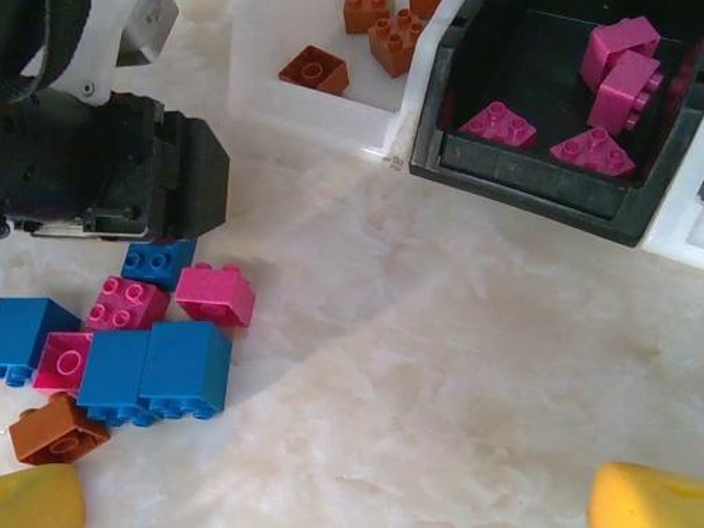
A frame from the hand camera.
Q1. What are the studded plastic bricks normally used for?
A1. Building things in play

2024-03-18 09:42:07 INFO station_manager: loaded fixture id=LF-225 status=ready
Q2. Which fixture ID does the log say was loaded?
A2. The log says fixture LF-225 was loaded.

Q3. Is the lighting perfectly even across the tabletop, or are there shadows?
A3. It isn't perfectly even, as soft shadows fall across parts of the surface.

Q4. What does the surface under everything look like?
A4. It is a pale, cream-coloured surface with a mottled, marble-like pattern.

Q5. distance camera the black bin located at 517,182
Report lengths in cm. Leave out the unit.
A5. 27.8

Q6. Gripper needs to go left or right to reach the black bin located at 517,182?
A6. right

